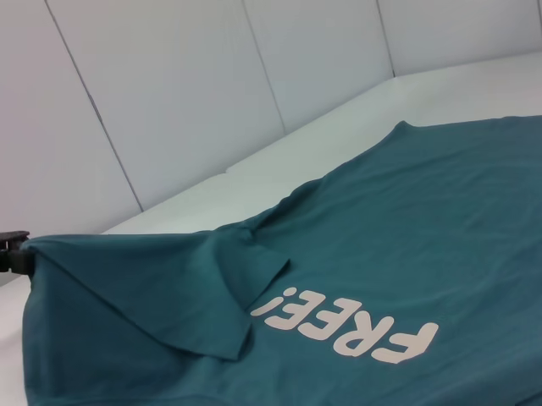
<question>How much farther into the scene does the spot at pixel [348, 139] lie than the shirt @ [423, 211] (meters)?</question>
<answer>0.405 metres</answer>
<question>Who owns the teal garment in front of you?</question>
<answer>Can't tell from the photo.</answer>
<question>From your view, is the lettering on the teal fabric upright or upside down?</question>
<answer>The lettering looks upside down.</answer>
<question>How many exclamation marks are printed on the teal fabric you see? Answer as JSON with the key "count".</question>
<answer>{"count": 1}</answer>
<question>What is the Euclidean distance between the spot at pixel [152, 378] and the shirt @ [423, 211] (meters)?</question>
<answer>0.329 metres</answer>
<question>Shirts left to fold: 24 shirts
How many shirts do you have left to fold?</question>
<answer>24 shirts</answer>
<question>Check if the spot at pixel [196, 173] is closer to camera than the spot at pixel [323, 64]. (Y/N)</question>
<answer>Y</answer>
